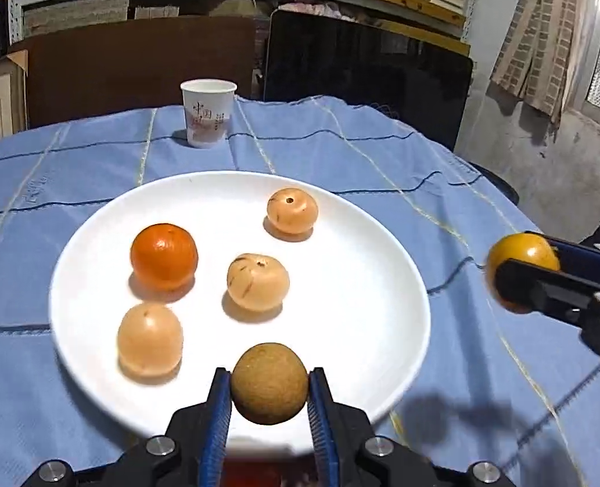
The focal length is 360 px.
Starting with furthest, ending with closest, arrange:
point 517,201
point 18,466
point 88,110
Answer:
point 517,201, point 88,110, point 18,466

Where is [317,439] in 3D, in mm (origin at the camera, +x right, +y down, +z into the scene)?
(6, 55, 90)

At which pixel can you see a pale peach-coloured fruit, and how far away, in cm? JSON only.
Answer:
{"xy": [150, 339], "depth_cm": 16.8}

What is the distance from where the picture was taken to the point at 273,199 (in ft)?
0.999

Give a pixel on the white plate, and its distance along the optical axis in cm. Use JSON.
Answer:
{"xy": [390, 281], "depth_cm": 26.8}

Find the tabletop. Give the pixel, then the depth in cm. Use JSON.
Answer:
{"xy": [477, 199], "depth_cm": 46.2}

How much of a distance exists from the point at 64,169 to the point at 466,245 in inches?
18.44

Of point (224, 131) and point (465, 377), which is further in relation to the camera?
point (224, 131)

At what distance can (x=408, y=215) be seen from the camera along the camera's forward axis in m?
0.401

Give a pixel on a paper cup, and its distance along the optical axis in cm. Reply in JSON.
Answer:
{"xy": [208, 112], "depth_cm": 42.4}

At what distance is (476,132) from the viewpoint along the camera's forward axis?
1590mm

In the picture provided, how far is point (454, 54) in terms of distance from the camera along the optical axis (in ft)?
4.472

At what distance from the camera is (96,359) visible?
0.554ft

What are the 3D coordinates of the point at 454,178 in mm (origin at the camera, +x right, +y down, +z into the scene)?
(237, -105, 509)

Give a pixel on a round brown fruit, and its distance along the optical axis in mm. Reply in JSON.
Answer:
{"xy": [269, 383], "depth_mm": 104}

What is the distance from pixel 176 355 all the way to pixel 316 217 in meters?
0.175

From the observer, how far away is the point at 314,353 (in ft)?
0.723

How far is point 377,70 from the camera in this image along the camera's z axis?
1299 millimetres

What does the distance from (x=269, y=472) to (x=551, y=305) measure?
5.61 inches

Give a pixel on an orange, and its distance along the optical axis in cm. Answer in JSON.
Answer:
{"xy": [164, 256], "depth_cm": 21.5}

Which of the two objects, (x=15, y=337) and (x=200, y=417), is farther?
(x=15, y=337)

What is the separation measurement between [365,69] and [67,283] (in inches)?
53.69

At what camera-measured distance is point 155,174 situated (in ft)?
1.266
